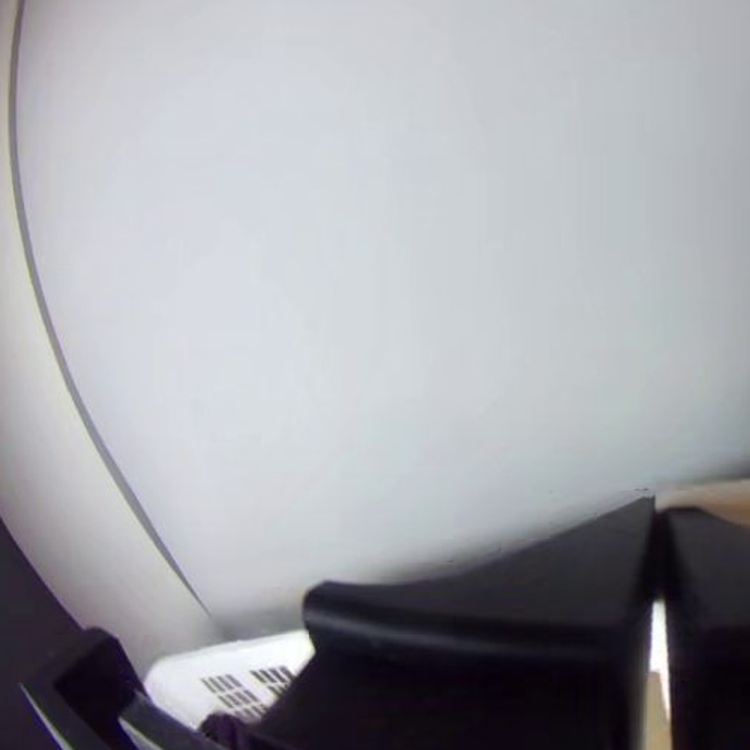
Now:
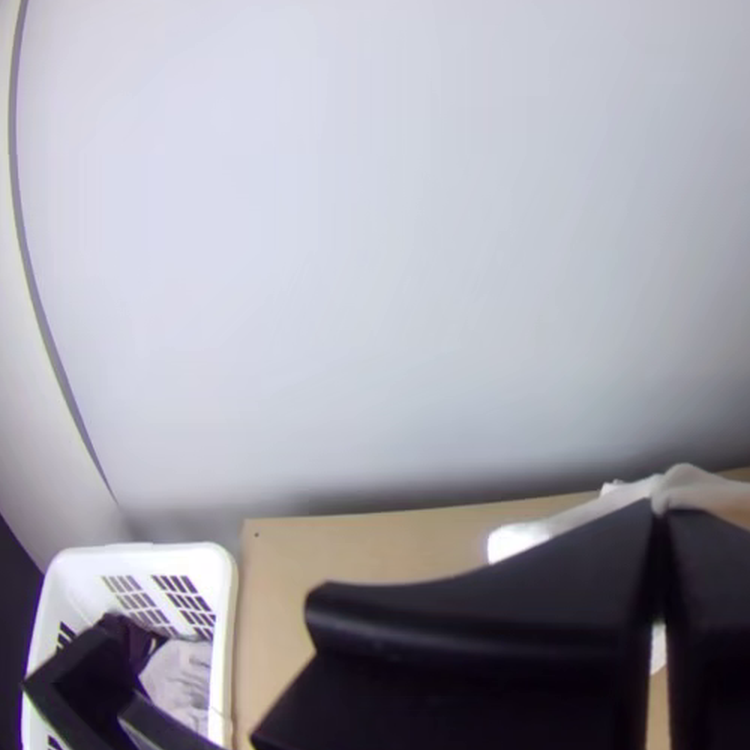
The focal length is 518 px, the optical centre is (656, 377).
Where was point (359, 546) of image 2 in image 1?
hidden
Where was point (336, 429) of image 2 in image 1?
[408, 503]
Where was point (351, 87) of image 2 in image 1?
[348, 180]
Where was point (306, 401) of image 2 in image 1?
[374, 481]
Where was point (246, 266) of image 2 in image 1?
[289, 365]
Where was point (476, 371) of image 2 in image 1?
[531, 420]
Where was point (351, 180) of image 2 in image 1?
[370, 266]
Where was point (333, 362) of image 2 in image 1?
[392, 439]
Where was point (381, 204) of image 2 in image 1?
[404, 282]
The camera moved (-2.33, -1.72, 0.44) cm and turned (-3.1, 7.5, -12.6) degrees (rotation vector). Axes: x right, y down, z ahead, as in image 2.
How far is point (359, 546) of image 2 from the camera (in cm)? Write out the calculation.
Same point in image 1: hidden, so can't triangulate
Depth ≈ 52.2 cm
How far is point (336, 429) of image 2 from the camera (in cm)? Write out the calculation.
Same point in image 1: (408, 503)
Lens distortion: too large to triangulate
Depth ≈ 60.7 cm
